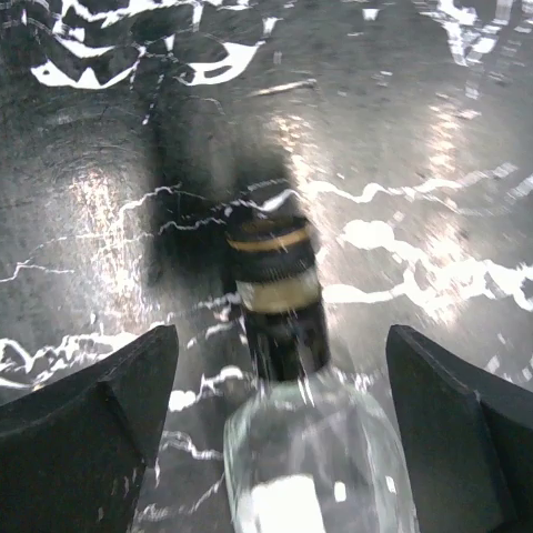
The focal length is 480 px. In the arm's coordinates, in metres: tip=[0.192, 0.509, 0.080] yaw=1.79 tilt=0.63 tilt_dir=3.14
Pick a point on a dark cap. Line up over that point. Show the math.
Dark cap: at (271, 241)
Where the gripper would land: (276, 322)
Offset right in the image ≈ -0.001 m
Offset up in the image ≈ 0.027 m
Image right, in the arm's axes = (cos(yaw), sin(yaw)) = (cos(1.79), sin(1.79)) = (-0.217, 0.976)
Image up, in the arm's axes = (-sin(yaw), cos(yaw)) = (-0.976, -0.217)
Move = offset right · image right + offset up · image up = -0.001 · (-0.217, 0.976) + 0.027 · (-0.976, -0.217) = (-0.026, -0.007) m
Goal = tip + move = (0.192, 0.509) + (-0.026, -0.007) = (0.166, 0.502) m
Length of the move = √((-0.026)² + (-0.007)²) = 0.027 m
Lined up before the move (within 0.02 m)? 0.027 ≥ 0.02, so no
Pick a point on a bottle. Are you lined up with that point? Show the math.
Bottle: at (314, 454)
Where the gripper would land: (276, 322)
Offset right in the image ≈ 0.025 m
Offset up in the image ≈ -0.085 m
Image right, in the arm's axes = (cos(yaw), sin(yaw)) = (cos(1.79), sin(1.79)) = (-0.217, 0.976)
Image up, in the arm's axes = (-sin(yaw), cos(yaw)) = (-0.976, -0.217)
Move = offset right · image right + offset up · image up = 0.025 · (-0.217, 0.976) + (-0.085) · (-0.976, -0.217) = (0.078, 0.043) m
Goal = tip + move = (0.192, 0.509) + (0.078, 0.043) = (0.270, 0.552) m
Length of the move = √(0.078² + 0.043²) = 0.089 m
Lined up (within 0.02 m)? 0.089 ≥ 0.02, so no
